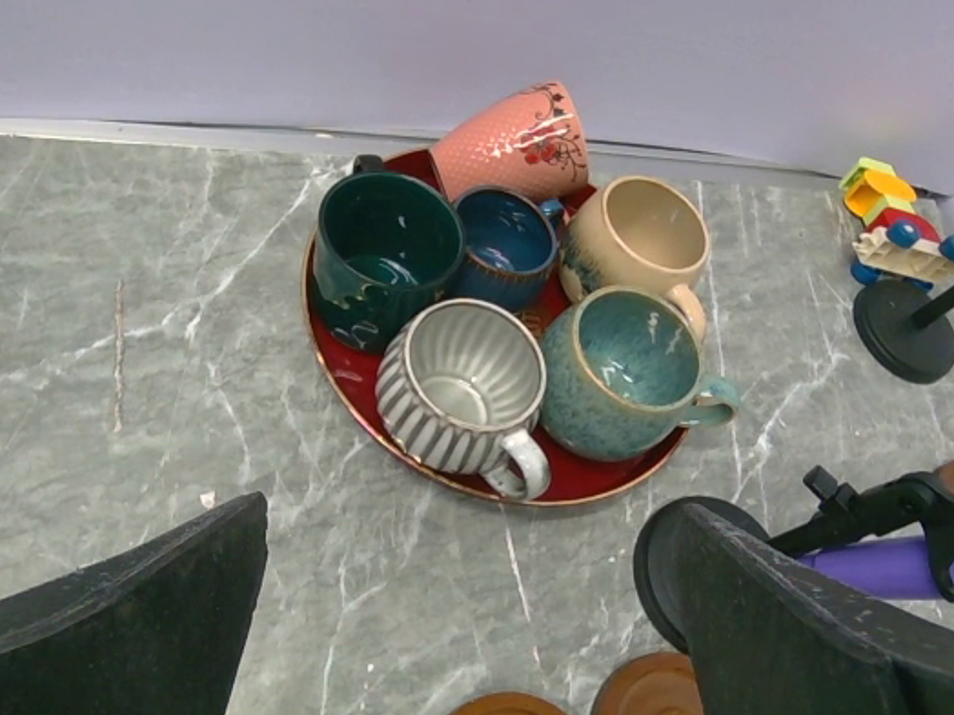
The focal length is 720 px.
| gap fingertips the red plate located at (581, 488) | 34 centimetres |
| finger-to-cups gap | 33 centimetres |
